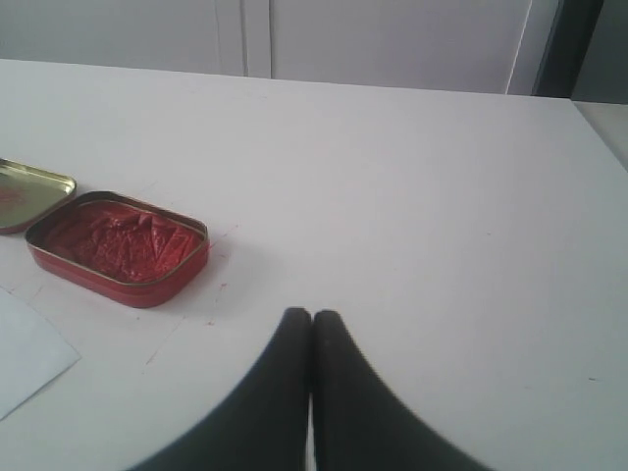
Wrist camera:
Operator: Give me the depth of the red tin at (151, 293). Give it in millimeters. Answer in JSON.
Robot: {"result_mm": 335}
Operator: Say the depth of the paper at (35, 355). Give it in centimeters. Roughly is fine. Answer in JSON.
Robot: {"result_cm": 31}
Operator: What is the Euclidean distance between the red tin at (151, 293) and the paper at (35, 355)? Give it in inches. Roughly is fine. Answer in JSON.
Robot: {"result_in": 3}
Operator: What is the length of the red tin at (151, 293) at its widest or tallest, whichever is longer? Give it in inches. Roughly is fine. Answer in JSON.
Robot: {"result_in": 5}
